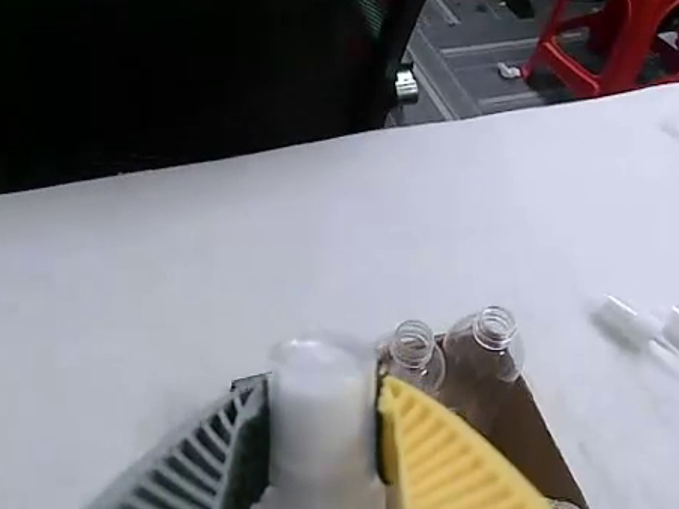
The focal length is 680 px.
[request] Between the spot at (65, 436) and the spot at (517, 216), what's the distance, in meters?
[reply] 0.318 meters.
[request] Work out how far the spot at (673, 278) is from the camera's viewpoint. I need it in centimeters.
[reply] 47.3 centimeters.
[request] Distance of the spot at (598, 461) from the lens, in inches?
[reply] 15.4 inches.
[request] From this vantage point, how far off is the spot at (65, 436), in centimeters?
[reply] 35.5 centimeters.
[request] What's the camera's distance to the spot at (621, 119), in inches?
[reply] 21.7 inches.
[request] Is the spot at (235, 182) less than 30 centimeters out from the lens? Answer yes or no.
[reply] No.
